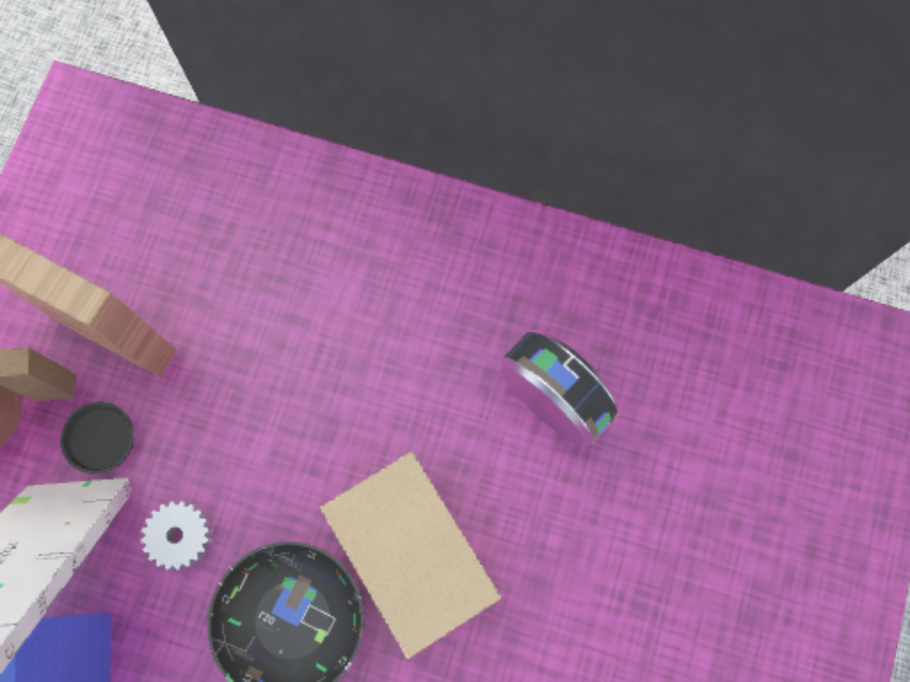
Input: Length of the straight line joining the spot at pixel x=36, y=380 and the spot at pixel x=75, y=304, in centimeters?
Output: about 10.4 centimeters
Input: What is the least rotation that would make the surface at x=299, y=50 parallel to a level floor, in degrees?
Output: about 90°
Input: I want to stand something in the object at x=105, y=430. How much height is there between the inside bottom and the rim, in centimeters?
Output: about 0.8 centimeters
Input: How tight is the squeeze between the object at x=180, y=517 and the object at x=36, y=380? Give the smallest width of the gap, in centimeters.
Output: about 10.7 centimeters
